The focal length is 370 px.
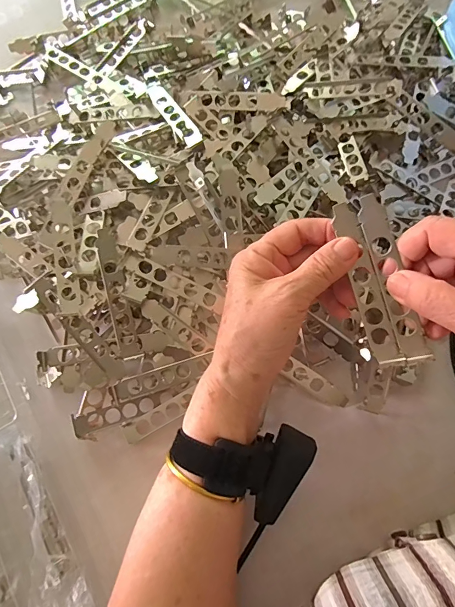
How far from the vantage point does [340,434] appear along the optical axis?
0.345 m

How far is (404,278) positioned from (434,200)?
0.199 meters

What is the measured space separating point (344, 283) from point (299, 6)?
45.9 cm

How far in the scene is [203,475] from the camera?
258mm

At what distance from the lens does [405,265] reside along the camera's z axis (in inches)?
10.17

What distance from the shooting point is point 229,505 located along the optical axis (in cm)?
26.3

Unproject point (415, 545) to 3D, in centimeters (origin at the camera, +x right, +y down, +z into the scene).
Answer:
(11.5, 14.7, 22.7)

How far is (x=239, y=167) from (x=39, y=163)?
197 mm

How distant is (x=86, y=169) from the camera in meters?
0.371

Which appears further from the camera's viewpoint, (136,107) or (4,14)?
(4,14)

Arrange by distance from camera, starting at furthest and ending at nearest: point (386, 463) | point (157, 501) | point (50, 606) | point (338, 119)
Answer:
point (338, 119)
point (386, 463)
point (50, 606)
point (157, 501)

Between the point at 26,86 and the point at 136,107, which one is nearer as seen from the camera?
the point at 136,107

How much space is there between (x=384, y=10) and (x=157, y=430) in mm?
572

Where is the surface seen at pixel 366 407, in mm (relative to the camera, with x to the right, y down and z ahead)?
(126, 94, 338)

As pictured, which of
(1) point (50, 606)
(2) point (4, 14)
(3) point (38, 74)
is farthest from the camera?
(2) point (4, 14)

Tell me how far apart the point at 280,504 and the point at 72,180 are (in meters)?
0.349

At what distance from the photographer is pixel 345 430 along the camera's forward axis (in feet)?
1.136

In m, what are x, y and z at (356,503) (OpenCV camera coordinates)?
(0.113, 0.176, 0.328)

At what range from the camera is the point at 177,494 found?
25.6 cm

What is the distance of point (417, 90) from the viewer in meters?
0.425

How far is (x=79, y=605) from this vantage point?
282 mm

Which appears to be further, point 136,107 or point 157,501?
point 136,107

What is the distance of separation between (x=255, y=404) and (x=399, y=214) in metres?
0.258
